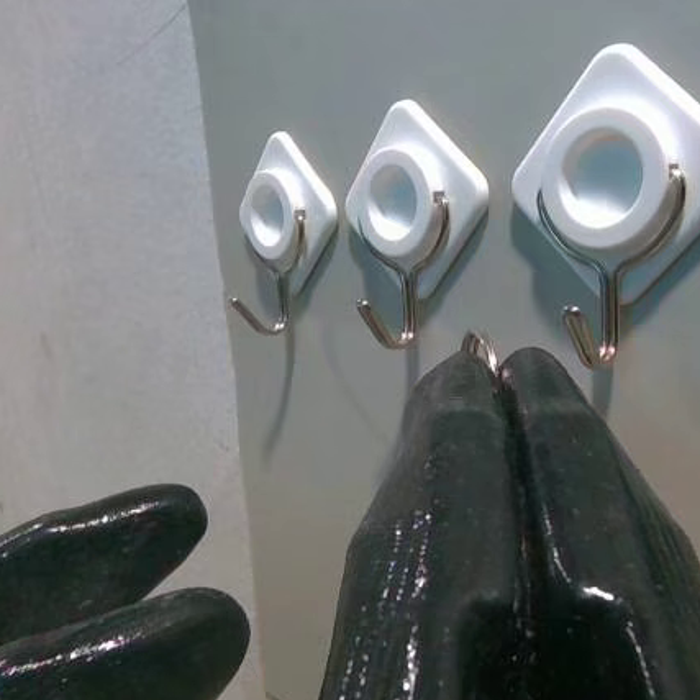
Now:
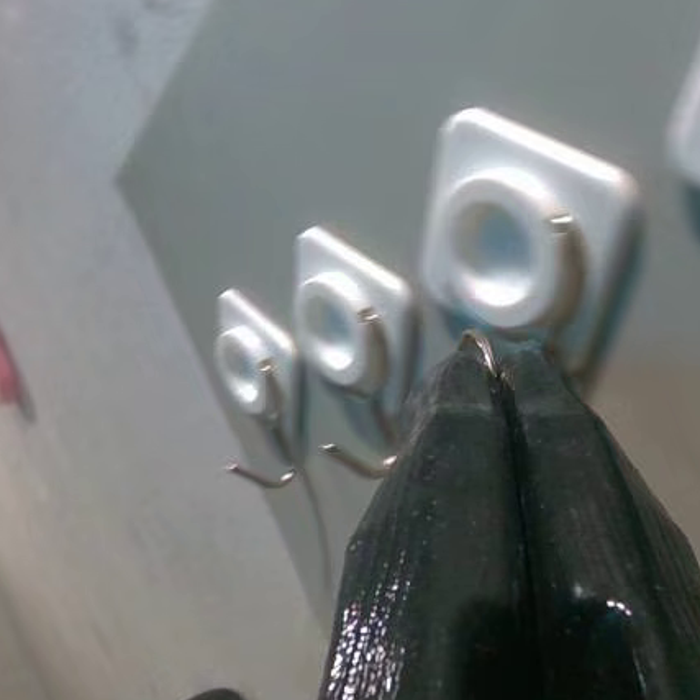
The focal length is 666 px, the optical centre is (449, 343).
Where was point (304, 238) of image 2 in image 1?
[397, 107]
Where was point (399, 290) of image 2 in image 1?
[475, 183]
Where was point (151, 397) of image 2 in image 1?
[127, 213]
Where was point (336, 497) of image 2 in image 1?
[320, 359]
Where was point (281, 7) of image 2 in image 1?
out of view
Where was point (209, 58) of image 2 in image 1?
out of view
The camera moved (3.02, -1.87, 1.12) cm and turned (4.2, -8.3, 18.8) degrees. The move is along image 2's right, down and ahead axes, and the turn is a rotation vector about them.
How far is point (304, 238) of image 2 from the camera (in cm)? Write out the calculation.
Match in image 1: (397, 107)
Lens distortion: small
With the camera's turn undone = (397, 107) rotated by (-4.2, 8.3, -18.8) degrees = (429, 174)
Parallax in x = 429 - 304 = 125 px
Pixels from centre = 429 - 449 = -20 px
Depth = (focal length * move right - pixels from centre * move ahead) / parallax = (666 * 3.02 - (-20) * 1.12) / 125 = (2011.32 - (-22.4)) / 125 = 2033.72 / 125 = 16.3 cm
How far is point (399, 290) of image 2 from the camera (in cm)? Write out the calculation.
Match in image 1: (475, 183)
Lens distortion: small
With the camera's turn undone = (475, 183) rotated by (-4.2, 8.3, -18.8) degrees = (525, 216)
Parallax in x = 525 - 399 = 126 px
Pixels from centre = 525 - 449 = 76 px
Depth = (focal length * move right - pixels from centre * move ahead) / parallax = (666 * 3.02 - 76 * 1.12) / 126 = (2011.32 - 85.12) / 126 = 1926.2 / 126 = 15.3 cm
